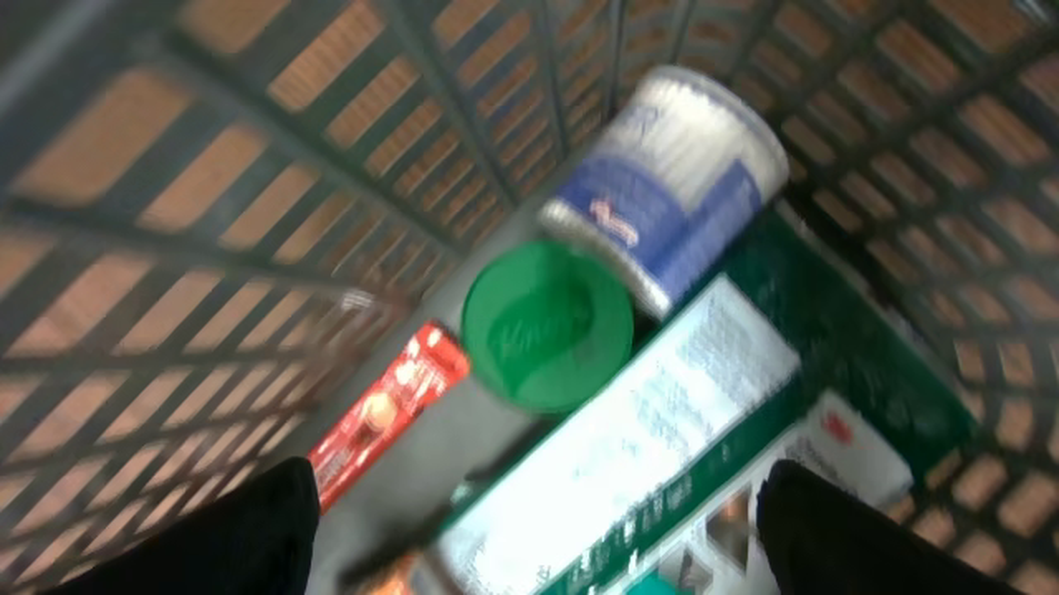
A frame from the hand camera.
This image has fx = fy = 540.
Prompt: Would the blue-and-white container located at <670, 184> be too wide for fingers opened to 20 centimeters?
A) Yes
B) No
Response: B)

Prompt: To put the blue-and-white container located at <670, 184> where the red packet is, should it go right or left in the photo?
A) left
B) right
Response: A)

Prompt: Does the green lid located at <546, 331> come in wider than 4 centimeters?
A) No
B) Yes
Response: B)

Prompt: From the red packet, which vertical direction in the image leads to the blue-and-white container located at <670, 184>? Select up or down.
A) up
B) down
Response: A)

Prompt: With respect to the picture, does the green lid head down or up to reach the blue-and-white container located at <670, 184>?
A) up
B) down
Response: A)

